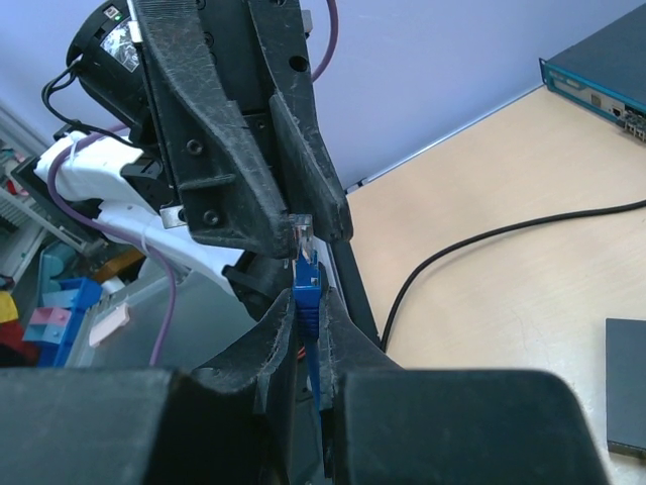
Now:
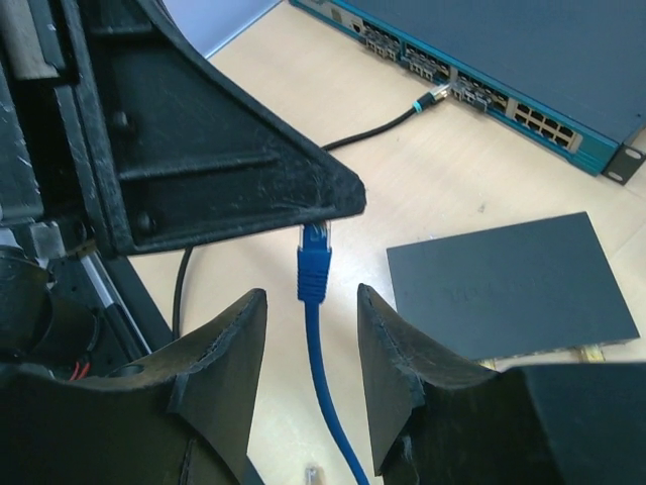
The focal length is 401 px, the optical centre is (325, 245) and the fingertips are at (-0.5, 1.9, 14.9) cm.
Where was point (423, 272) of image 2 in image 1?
[643, 350]
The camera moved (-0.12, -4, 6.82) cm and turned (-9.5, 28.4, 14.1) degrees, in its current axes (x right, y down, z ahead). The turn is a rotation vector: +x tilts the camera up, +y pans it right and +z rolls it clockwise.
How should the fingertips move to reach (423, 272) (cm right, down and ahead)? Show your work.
Same point in image 1: (643, 350)
Lens distortion: small
Without the rotation = (643, 350) rotated by (9.5, -28.4, -14.1) degrees = (399, 225)
Disparity in y = 225 − 272 = -47 px
Pixels from centre = 225 − 245 = -20 px
Depth = (focal length × move down − pixels from centre × move ahead) ÷ disparity = (401 × (-4) − (-20) × 6.82) ÷ (-47) = (-1604 − (-136.4)) ÷ (-47) = -1467.6 ÷ (-47) = 31.2 cm
Right of the camera = (x − centre x) × depth ÷ focal length = (423 − 325) × 31.2 ÷ 401 = 7.6 cm
Down from the camera = (y − centre y) × depth ÷ focal length = (272 − 245) × 31.2 ÷ 401 = 2.1 cm
From the fingertips = (right, down, depth) − fingertips = (7.6, 2.1, 31.2) − (-0.5, 1.9, 14.9) = (8.1, 0.2, 16.3) cm
Between the fingers? no
